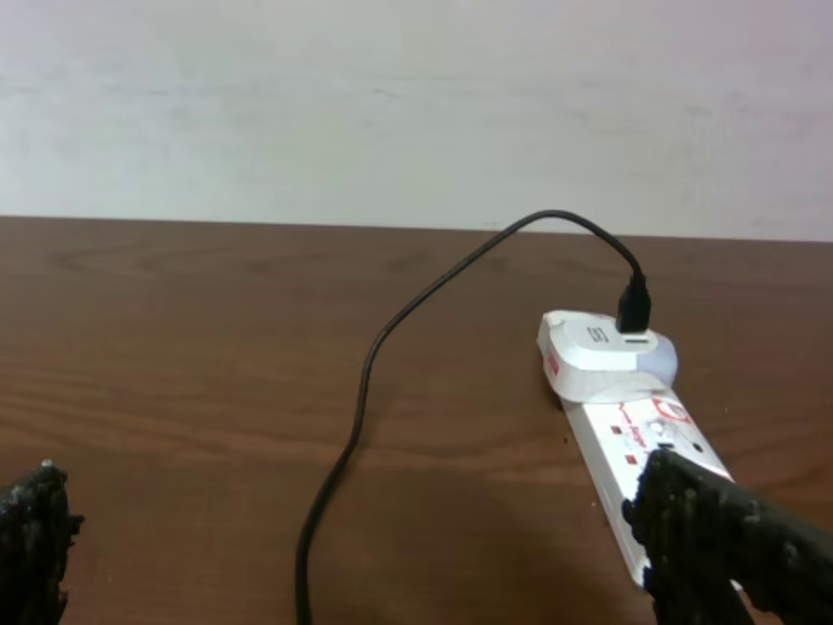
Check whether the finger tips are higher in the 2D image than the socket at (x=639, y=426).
No.
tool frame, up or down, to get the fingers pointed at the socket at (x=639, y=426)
You'd move down.
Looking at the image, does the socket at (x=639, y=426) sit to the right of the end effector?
Yes.
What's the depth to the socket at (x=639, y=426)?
Looks like 0.310m.
